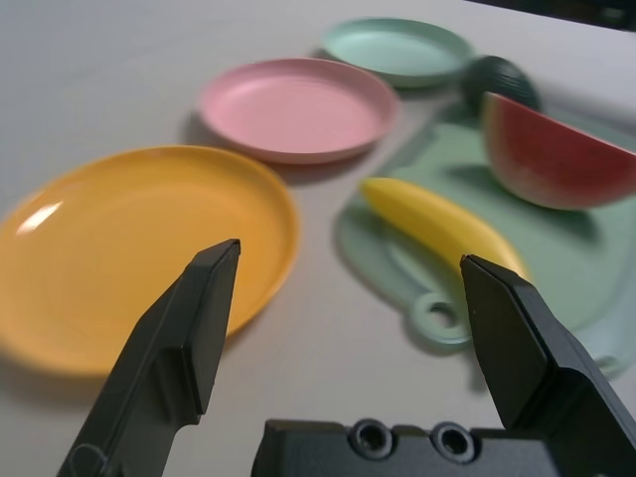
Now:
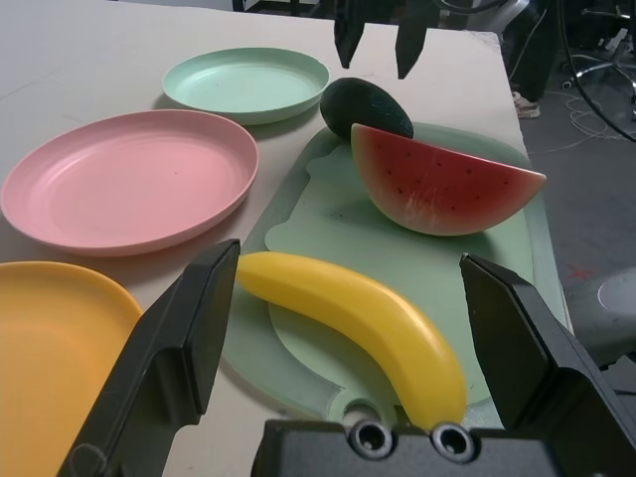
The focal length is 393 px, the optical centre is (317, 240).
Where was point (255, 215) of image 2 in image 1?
[383, 157]
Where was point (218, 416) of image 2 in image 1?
[330, 287]
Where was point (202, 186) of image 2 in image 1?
[344, 126]
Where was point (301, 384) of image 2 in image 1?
[397, 283]
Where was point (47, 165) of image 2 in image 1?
[231, 86]
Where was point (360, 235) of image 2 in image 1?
[470, 192]
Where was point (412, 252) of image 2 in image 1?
[514, 216]
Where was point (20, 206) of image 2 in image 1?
[212, 111]
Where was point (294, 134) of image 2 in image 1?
[429, 101]
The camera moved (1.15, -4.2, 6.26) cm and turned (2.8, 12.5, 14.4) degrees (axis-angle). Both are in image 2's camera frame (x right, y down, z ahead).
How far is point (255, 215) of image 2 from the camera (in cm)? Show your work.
In image 1: (383, 157)
Lens distortion: small
Corrected for the turn = (383, 157) rotated by (-2.8, -12.5, -14.4) degrees = (277, 174)
Parallax in y = 174 - 215 = -41 px
Pixels from centre = 174 - 240 = -66 px
Depth = (focal length × move down - pixels from centre × move ahead) / parallax = (393 × (-4.2) - (-66) × 6.26) / (-41) = (-1650.6 - (-413.16)) / (-41) = -1237.44 / (-41) = 30.2 cm
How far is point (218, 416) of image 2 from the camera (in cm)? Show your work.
In image 1: (330, 287)
Lens distortion: small
Corrected for the turn = (330, 287) rotated by (-2.8, -12.5, -14.4) degrees = (258, 313)
Parallax in y = 313 - 416 = -103 px
Pixels from centre = 313 - 240 = 73 px
Depth = (focal length × move down - pixels from centre × move ahead) / parallax = (393 × (-4.2) - 73 × 6.26) / (-103) = (-1650.6 - 456.98) / (-103) = -2107.58 / (-103) = 20.5 cm
